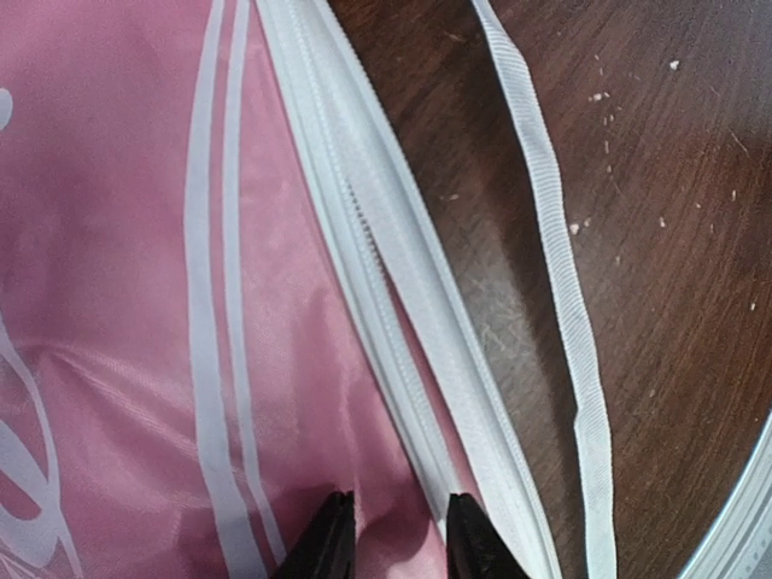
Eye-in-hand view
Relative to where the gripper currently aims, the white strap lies 6.2cm right and 0.1cm up.
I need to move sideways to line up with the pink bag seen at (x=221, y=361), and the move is 4.0cm left.
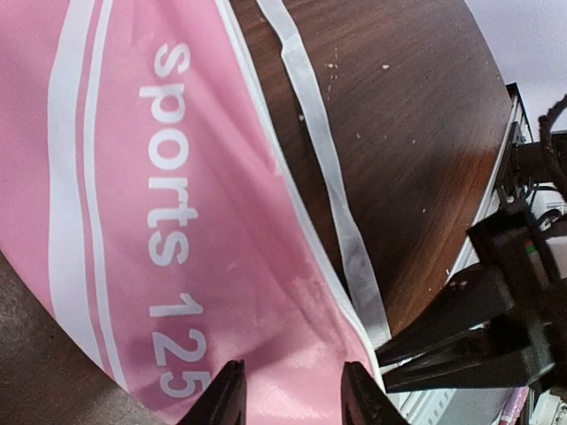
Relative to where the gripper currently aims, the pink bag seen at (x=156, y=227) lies 5.3cm left and 4.1cm up.
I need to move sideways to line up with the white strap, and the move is 4.2cm right.
